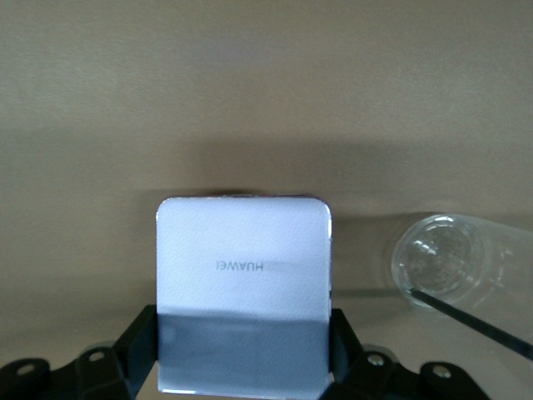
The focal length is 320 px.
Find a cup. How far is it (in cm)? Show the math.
Pixel: (440, 267)
Edges: (459, 309), (482, 219)
Size in the image = √((482 - 459)² + (309 - 219)²) = 93 px
True size ≈ 6.3 cm
Distance = focal length × true size / size in the image = 320 × 6.3 / 93 = 21.7 cm
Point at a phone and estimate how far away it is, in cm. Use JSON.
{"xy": [243, 262], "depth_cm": 13.7}
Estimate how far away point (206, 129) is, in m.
0.174
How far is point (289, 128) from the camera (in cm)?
17.9
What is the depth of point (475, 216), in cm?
20.4
